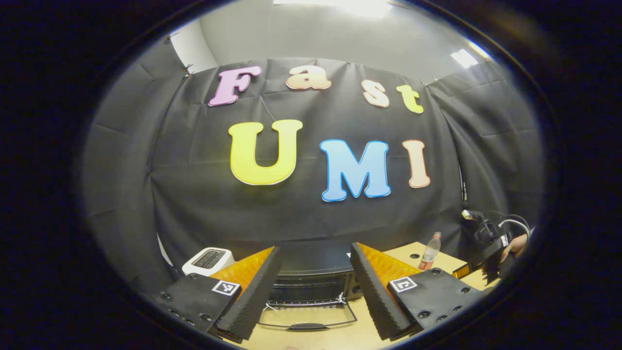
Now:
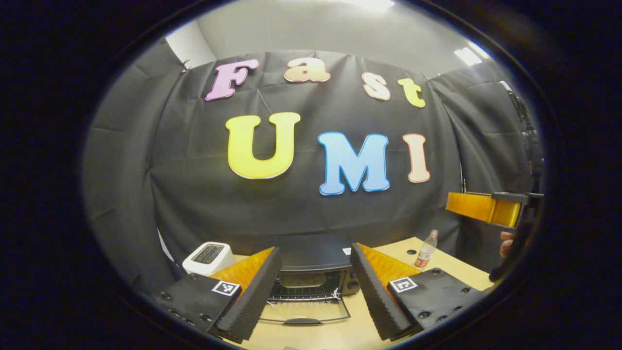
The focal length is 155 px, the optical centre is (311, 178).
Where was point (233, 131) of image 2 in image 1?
[235, 137]
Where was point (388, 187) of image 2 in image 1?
[389, 193]
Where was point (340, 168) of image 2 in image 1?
[342, 175]
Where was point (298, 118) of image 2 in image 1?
[300, 126]
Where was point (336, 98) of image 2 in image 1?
[337, 105]
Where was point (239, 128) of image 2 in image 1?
[242, 134]
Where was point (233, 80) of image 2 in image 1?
[236, 87]
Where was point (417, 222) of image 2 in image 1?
[419, 226]
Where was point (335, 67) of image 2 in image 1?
[335, 75]
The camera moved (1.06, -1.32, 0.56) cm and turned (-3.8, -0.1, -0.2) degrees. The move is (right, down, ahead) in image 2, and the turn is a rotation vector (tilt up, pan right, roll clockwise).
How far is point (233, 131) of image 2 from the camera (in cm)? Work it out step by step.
Same point in image 1: (235, 137)
Lens distortion: too large to triangulate
Depth ≈ 62.4 cm
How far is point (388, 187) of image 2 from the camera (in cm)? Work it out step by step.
Same point in image 1: (389, 193)
Lens distortion: too large to triangulate
Depth ≈ 70.2 cm
